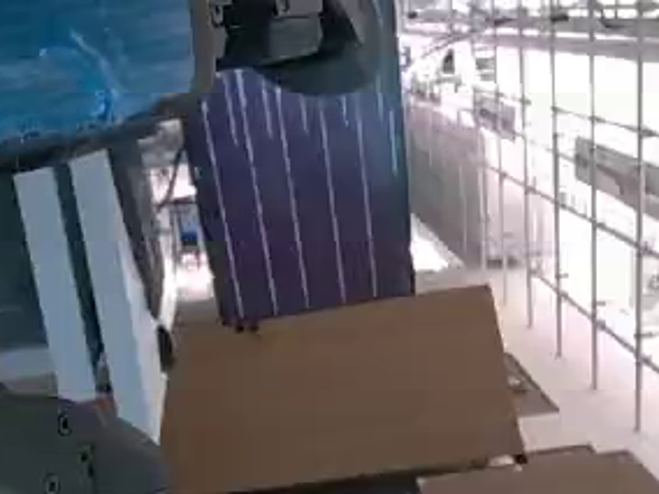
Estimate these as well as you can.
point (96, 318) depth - 1.38 meters
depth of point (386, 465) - 4.51 meters
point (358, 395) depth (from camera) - 4.63 meters
